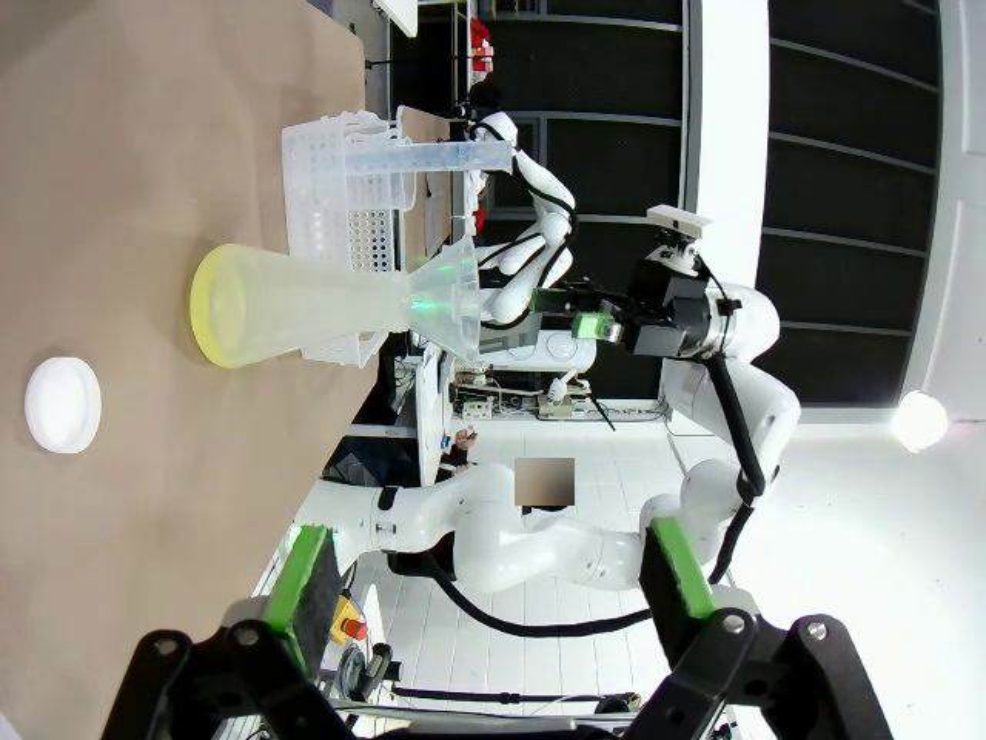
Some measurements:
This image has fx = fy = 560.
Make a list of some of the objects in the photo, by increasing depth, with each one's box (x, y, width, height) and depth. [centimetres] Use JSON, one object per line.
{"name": "white round lid", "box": [25, 358, 77, 95], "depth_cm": 23.6}
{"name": "clear plastic funnel", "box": [189, 244, 222, 124], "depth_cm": 40.1}
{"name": "white plastic basket", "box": [282, 111, 132, 256], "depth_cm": 55.6}
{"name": "red emergency stop button", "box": [342, 620, 26, 20], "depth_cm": 98.1}

